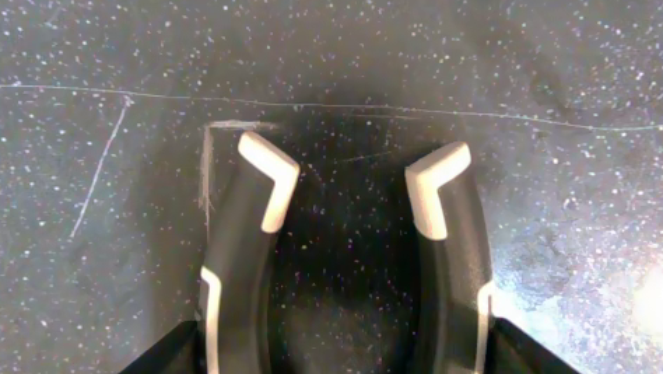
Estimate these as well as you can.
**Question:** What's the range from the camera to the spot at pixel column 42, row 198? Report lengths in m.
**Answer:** Approximately 0.093 metres.

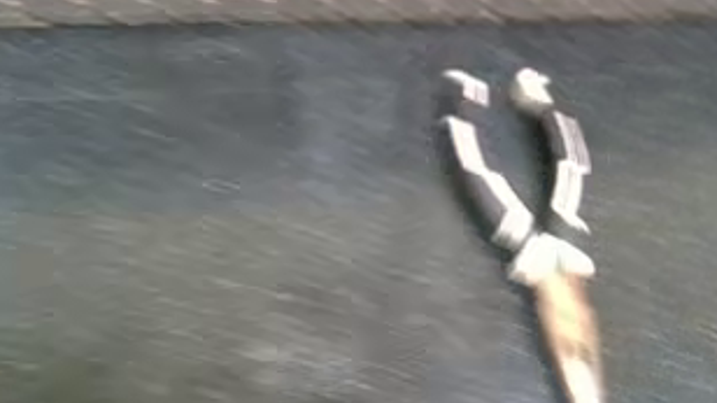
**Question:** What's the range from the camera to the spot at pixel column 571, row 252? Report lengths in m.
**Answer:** Approximately 0.306 metres.

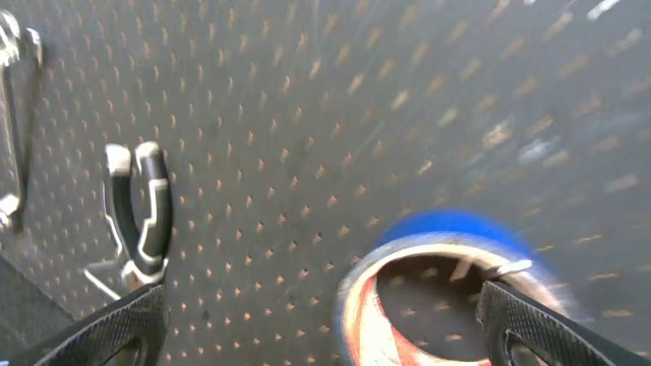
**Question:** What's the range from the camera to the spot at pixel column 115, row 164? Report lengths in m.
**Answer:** Approximately 0.251 metres.

